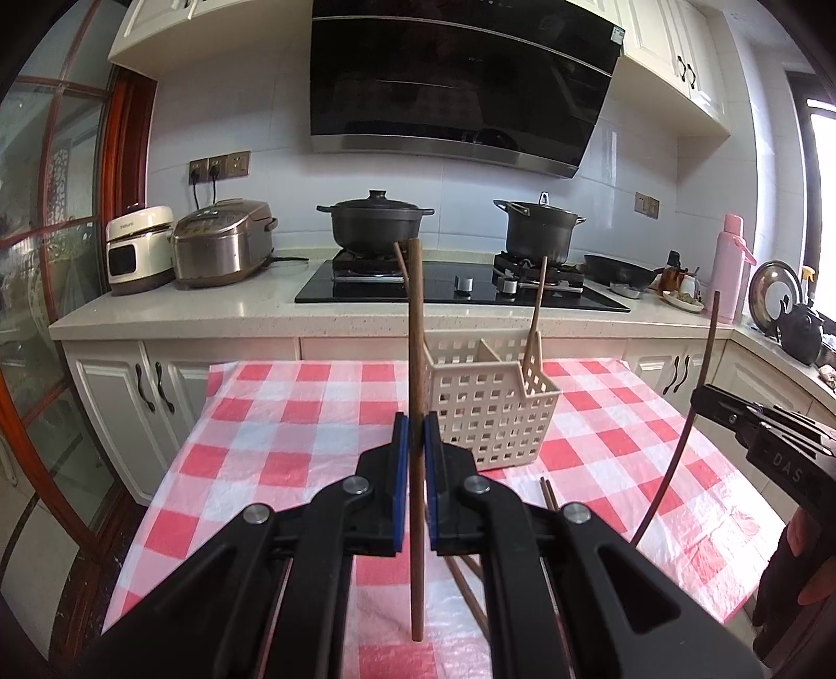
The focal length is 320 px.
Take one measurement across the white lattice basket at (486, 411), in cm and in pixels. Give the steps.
Actual size ≈ 15.8 cm
Opposite edges: (490, 330), (497, 467)
Size in the image = sqrt((497 - 490)^2 + (467 - 330)^2) = 137 px
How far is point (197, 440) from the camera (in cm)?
34.8
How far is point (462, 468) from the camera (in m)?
0.084
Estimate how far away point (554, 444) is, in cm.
39.4
